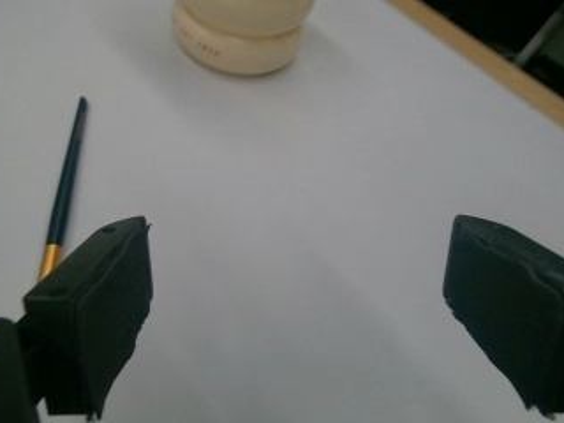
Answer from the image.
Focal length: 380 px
Does point (503, 62) or point (6, 196) sit farther from the camera? point (503, 62)
Find the brush and give the pixel. (66, 180)
Which is at a greater distance from the camera, point (164, 224) or point (541, 349)? point (164, 224)
